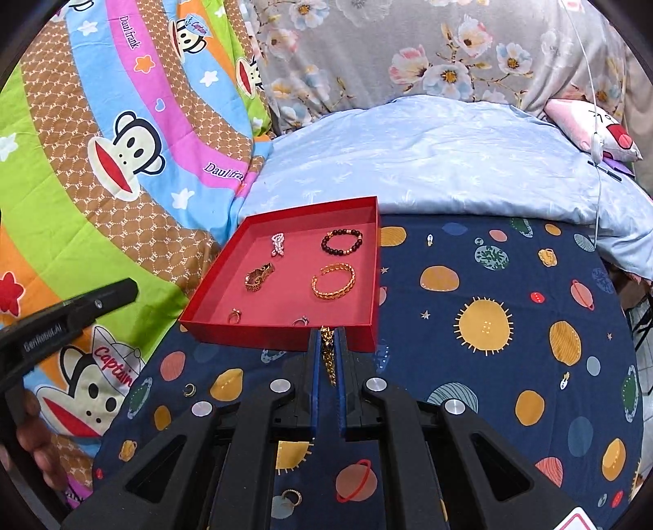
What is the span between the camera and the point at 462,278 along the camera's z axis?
0.925 feet

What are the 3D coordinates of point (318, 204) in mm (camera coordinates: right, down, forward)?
(-16, -115, 404)

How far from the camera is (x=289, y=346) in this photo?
262mm

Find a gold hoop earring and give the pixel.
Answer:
(189, 391)

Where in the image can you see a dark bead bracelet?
(342,242)

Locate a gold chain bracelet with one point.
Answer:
[333,281]

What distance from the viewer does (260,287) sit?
0.362 metres

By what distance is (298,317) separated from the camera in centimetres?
30.5

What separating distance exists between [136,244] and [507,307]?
565 millimetres

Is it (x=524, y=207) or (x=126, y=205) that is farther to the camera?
(x=126, y=205)

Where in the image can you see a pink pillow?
(587, 127)

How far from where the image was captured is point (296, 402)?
0.074 m

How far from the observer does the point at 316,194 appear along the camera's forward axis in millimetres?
456

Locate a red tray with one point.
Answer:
[373,265]

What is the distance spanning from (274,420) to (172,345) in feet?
1.104

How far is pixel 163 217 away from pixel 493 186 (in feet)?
2.067

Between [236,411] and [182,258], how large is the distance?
1.387 ft

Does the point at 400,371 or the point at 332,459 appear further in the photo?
the point at 400,371

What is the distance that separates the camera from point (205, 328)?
0.275 metres

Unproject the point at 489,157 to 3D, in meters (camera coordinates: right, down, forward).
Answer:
(0.370, -0.267, 0.449)

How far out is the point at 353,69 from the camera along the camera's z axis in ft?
2.633

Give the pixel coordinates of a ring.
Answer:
[291, 497]

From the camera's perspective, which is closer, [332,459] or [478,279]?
[332,459]
